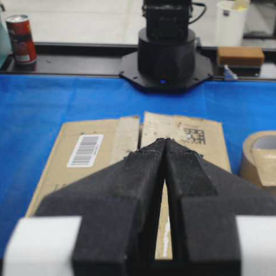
Q1. Wider than 77 mm? I mean the red can located at <21, 37>. Reply YES or NO.
A1. NO

Q2. What's the biggest dimension of the red can located at <21, 37>?
A2. 120 mm, roughly.

Q3. Which of the box located at <94, 144> and the brown block located at <240, 56> is at the greater distance from the camera?
A3. Probably the brown block.

